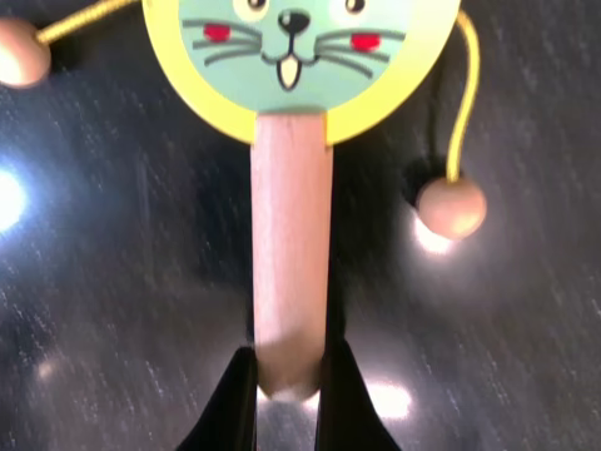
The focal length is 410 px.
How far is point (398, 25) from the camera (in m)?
0.068
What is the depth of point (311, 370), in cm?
8.9
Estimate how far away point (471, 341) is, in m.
0.098
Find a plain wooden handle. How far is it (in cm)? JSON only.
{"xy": [291, 152], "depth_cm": 7.5}
